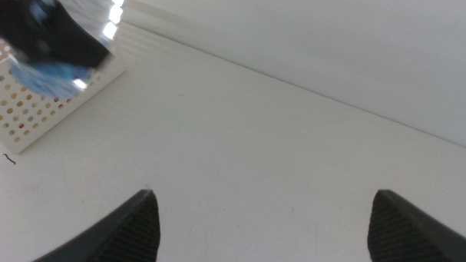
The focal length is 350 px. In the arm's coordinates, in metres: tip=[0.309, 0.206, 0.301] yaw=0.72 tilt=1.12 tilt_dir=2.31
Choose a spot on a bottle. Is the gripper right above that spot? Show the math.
Bottle: pixel (57, 58)
Spot straight below the gripper: below the image
Error right in the image ≈ -0.156 m
Error up in the image ≈ 0.165 m
Image right, in the arm's axes = (cos(yaw), sin(yaw)) = (cos(0.72), sin(0.72)) = (0.752, 0.659)
Image up, in the arm's axes = (-sin(yaw), cos(yaw)) = (-0.659, 0.752)
Move = error right × image right + error up × image up = -0.156 × (0.752, 0.659) + 0.165 × (-0.659, 0.752) = (-0.226, 0.021) m
Target = tip + move = (0.309, 0.206) + (-0.226, 0.021) = (0.083, 0.227) m
Length of the move = √((-0.226)² + 0.021²) = 0.227 m
Lined up (within 0.02 m)? 0.227 ≥ 0.02, so no
